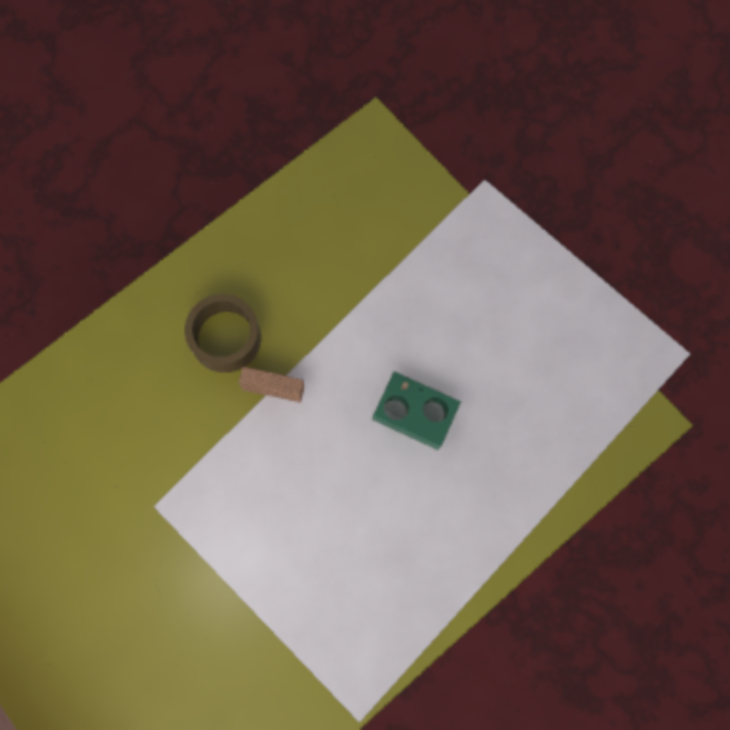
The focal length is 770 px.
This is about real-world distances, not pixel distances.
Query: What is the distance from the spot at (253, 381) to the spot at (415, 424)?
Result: About 21.4cm.
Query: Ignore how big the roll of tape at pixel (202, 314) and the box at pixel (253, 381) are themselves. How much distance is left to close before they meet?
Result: About 1.1cm.
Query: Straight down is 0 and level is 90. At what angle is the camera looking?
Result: About 14 deg.
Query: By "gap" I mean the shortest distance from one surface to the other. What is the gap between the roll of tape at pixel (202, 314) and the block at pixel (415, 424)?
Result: About 17.8cm.
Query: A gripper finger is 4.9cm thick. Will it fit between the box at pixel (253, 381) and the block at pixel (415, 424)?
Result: Yep.
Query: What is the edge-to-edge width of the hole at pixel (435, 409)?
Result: About 3.3cm.
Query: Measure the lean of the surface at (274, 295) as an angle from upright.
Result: About 90 deg.
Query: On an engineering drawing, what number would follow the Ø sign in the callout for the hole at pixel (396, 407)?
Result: About 3.3cm.
